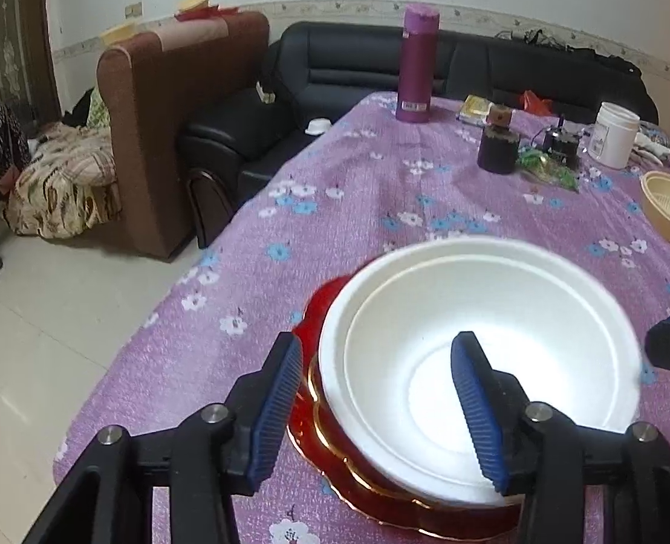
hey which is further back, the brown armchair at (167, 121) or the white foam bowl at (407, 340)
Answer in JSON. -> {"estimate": "brown armchair"}
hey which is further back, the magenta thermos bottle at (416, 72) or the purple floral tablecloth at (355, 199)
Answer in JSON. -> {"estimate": "magenta thermos bottle"}
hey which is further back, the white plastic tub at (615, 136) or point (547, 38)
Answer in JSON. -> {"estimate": "point (547, 38)"}
